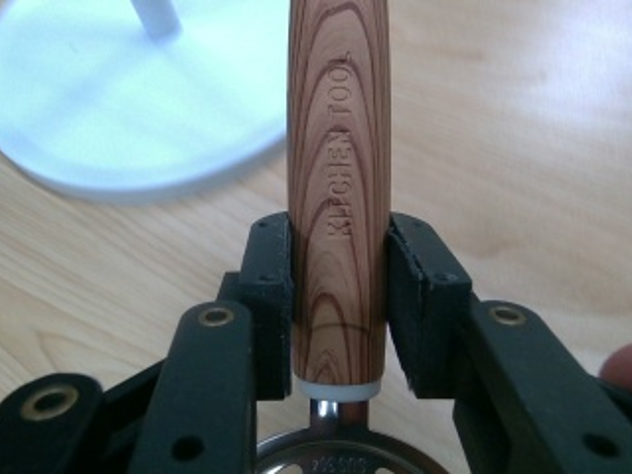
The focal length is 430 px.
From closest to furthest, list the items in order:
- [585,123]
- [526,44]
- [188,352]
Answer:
[188,352] → [585,123] → [526,44]

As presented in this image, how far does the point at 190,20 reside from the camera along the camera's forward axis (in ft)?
0.773

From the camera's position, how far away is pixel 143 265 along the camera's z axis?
0.184 meters

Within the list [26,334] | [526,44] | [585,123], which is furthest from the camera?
[526,44]

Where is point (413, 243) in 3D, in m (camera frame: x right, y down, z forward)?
(0.020, 0.001, 0.087)

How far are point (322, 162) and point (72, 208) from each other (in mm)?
158

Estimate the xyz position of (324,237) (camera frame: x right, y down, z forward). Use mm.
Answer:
(2, 0, 91)

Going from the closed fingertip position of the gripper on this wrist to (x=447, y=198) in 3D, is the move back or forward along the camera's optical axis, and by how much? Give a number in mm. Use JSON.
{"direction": "forward", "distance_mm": 76}

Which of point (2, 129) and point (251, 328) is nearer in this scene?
point (251, 328)

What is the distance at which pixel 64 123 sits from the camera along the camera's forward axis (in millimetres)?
210

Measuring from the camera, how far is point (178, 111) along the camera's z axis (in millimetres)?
208

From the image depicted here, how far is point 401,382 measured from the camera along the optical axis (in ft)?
0.517

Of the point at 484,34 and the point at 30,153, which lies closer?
the point at 30,153

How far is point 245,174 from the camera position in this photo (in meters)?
0.199

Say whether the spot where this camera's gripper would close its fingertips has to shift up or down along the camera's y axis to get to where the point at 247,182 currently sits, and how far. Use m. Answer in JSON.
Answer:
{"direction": "up", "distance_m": 0.032}

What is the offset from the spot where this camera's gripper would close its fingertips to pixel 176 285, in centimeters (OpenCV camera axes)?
(-6.6, 1.4, 6.7)

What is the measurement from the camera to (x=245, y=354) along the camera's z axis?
0.062m

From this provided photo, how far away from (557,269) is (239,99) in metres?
0.160

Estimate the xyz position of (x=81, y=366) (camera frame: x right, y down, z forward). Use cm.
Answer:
(-9.2, 5.1, 16.7)

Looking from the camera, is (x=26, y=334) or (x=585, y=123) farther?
(x=585, y=123)

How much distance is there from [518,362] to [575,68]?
0.696 ft

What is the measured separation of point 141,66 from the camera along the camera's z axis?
224 mm

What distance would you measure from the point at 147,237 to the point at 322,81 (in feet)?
0.425

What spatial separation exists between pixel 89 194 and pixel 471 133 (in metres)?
0.179

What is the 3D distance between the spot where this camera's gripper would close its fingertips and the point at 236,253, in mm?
83

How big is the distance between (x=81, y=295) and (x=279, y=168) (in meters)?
0.102

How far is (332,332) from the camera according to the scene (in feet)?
0.297
